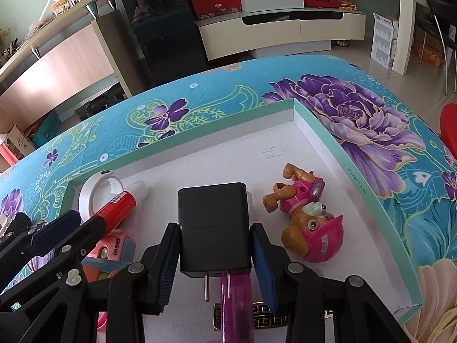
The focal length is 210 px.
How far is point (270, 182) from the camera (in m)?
0.184
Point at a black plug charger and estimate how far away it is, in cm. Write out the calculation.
Position in the image: (214, 220)
Edge pixels: (181, 232), (249, 228)
Span in pixels = sqrt((249 - 181)^2 + (232 - 228)^2) = 68 px
Real span ≈ 3.7 cm
Distance from the camera = focal length * real span / span in pixels = 210 * 3.7 / 68 = 11.4 cm
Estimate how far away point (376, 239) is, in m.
0.120
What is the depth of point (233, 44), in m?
1.065
